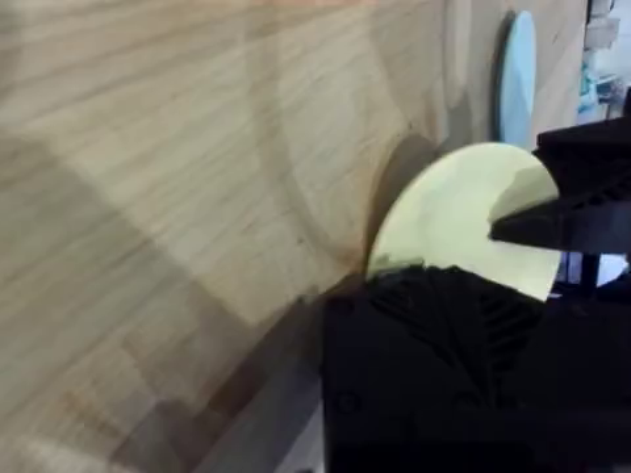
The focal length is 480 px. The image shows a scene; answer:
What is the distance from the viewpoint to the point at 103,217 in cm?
9.1

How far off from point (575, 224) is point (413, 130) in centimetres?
8.2

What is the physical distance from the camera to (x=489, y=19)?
30.6 cm

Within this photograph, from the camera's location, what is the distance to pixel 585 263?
4.709 ft

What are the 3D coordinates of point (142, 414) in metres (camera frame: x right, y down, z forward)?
(-0.038, 0.039, 0.104)

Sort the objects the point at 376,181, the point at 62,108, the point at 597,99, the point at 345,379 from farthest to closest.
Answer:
1. the point at 597,99
2. the point at 376,181
3. the point at 345,379
4. the point at 62,108

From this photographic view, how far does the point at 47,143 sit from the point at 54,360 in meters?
0.039

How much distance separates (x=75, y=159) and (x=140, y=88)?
0.020m

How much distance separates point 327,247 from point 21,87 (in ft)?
0.347

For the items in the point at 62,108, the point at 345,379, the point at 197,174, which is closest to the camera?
the point at 62,108

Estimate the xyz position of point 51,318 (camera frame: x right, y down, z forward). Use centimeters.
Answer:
(-4.7, 1.5, 8.5)

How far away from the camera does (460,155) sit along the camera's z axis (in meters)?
0.189

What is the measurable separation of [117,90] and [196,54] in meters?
0.023

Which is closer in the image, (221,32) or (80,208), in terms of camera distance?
(80,208)

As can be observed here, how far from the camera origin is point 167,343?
0.354ft

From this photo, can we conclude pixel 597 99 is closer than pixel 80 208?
No

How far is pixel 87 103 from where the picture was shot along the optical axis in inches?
3.38

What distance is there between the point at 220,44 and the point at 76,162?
0.150ft

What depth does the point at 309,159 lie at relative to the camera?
5.87 inches

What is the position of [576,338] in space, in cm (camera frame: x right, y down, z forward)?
(8.1, 3.2, 14.8)

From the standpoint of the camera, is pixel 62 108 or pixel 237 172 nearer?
pixel 62 108

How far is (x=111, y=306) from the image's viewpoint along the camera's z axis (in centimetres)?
9.5

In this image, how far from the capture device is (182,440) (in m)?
0.116
